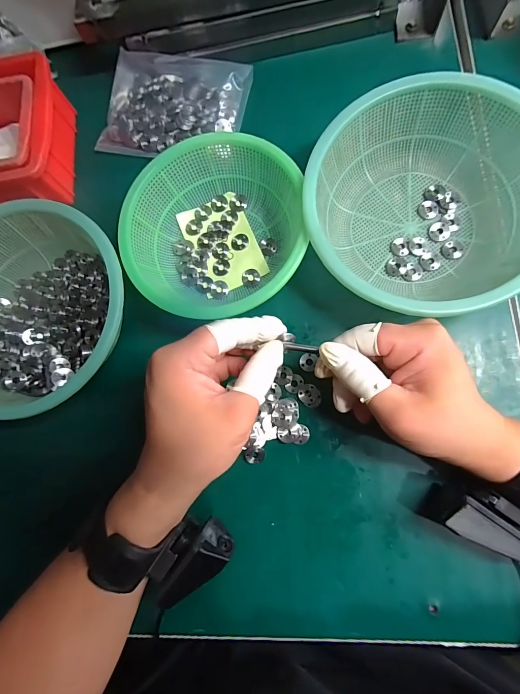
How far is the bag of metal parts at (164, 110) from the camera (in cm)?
35.6
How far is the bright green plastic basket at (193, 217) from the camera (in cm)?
30.1
